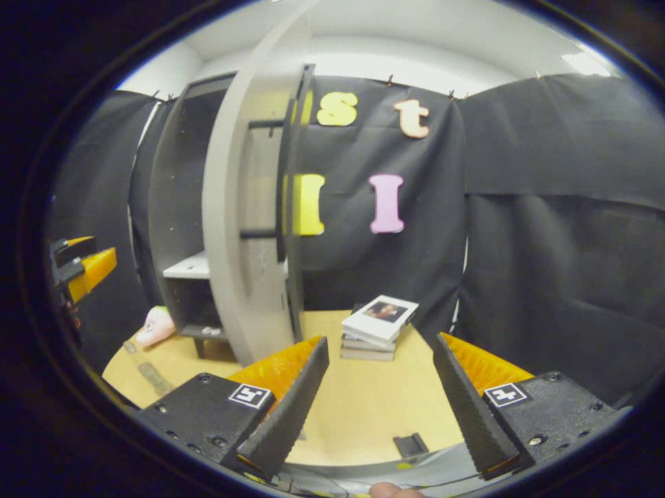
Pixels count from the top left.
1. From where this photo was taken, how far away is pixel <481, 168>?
~0.846 metres
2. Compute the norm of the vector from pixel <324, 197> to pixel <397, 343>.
~0.745 metres
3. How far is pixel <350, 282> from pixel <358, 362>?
~0.477 metres
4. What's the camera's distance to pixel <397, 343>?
~0.660 metres
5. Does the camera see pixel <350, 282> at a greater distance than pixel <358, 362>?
yes
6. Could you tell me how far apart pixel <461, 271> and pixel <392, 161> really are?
~0.752 metres
